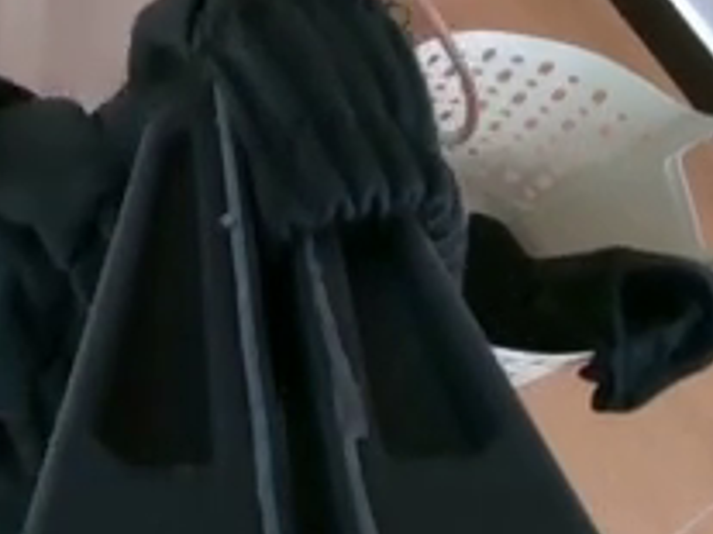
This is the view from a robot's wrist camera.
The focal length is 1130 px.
Input: Estimate the distance from the camera to the point at 563,211. (Unit: meters) Digits only.
Output: 1.49
Input: Estimate depth: the point at 676,5. (Unit: meters) Digits only.
Output: 1.73
Input: From where the camera is, is the point at 611,43 the more distant one compared to the point at 697,308? Write 1 for yes and 0 for no.
Output: 1
